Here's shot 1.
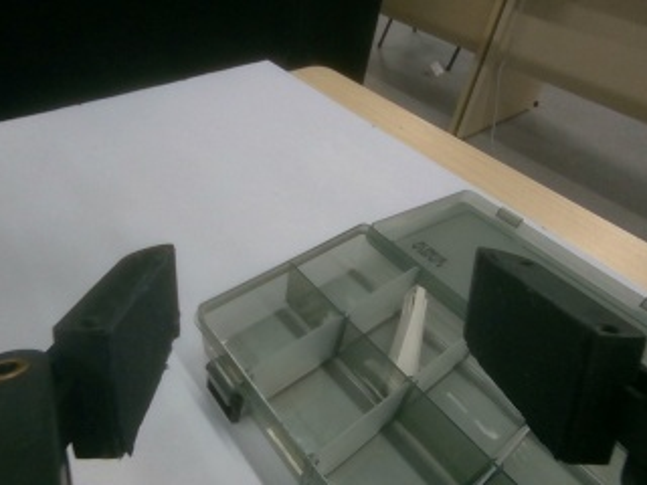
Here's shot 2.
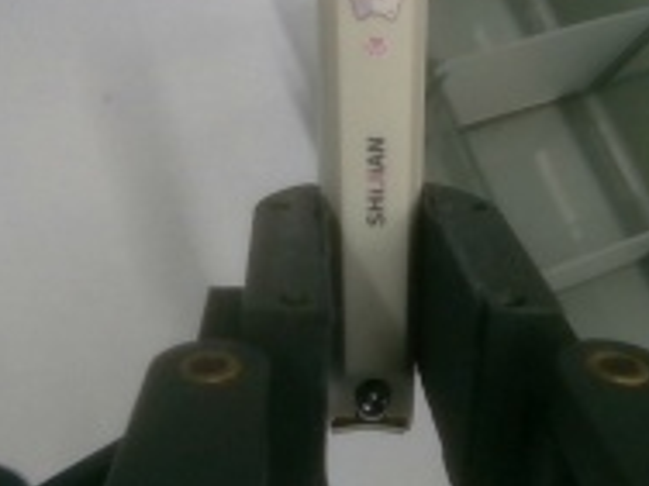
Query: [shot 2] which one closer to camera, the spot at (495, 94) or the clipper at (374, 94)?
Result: the clipper at (374, 94)
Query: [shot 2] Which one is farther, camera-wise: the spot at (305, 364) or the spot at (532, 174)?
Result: the spot at (532, 174)
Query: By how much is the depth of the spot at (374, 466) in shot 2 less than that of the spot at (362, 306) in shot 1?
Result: 7.9 centimeters
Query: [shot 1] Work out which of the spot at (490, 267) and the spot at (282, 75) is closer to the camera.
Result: the spot at (490, 267)
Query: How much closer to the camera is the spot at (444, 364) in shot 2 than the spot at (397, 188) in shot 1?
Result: 31.8 centimeters
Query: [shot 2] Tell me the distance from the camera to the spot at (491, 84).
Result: 17.7 centimeters
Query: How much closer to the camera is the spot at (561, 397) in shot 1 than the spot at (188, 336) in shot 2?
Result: 9.9 centimeters
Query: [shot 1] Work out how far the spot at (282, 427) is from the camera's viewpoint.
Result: 18.9 centimeters
